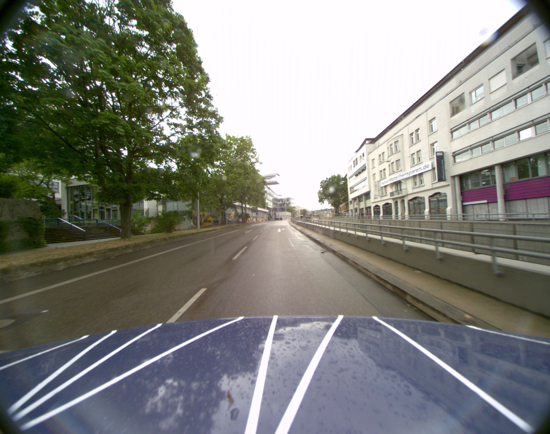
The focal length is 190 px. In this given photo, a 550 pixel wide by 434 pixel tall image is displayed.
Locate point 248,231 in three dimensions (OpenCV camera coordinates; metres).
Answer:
(-3.29, 1.44, 23.14)

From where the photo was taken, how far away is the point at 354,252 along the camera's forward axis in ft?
24.9

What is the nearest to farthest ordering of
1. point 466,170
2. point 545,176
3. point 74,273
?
point 74,273 → point 545,176 → point 466,170

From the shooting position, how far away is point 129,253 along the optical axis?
980 cm

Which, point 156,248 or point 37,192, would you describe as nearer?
point 156,248

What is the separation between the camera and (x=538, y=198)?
57.0 feet

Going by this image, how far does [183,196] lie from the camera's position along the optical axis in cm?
2174

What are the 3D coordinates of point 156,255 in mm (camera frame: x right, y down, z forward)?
(-5908, 1775, 9582)

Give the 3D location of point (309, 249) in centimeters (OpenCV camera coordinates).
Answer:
(165, 152, 965)

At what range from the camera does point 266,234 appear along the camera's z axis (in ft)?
59.4

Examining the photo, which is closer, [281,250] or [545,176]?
[281,250]

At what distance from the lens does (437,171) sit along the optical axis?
2544 cm

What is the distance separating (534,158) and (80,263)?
34851 mm

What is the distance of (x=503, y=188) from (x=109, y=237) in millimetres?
41810

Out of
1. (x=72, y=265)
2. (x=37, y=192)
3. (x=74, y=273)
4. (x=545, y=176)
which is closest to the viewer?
(x=74, y=273)

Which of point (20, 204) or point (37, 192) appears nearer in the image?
point (20, 204)

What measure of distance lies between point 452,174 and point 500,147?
16.0 ft

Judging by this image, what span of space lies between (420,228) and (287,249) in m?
12.1

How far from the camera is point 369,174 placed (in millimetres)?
45436

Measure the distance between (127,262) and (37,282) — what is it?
8.14 ft

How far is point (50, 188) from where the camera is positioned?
1318 inches

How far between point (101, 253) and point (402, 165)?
40040 mm

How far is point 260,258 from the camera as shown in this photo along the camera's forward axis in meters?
7.81
